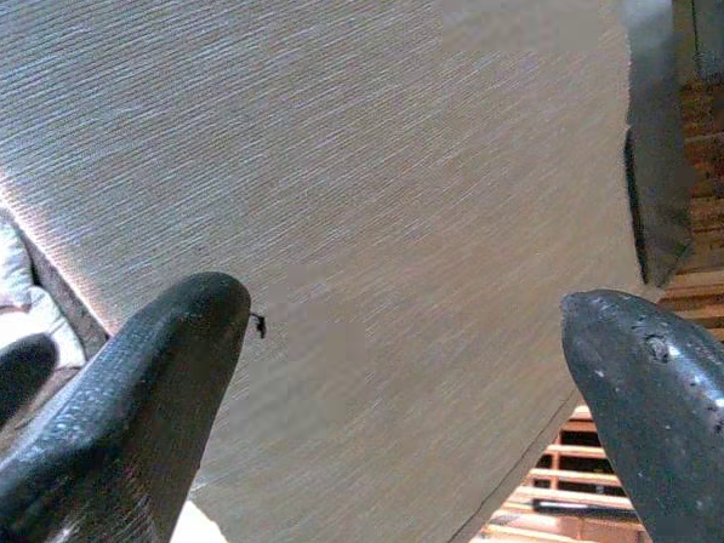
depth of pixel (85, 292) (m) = 0.181
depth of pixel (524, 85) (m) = 0.258
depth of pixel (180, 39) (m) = 0.174
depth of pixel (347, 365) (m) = 0.235
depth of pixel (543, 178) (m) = 0.278
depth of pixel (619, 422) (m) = 0.081
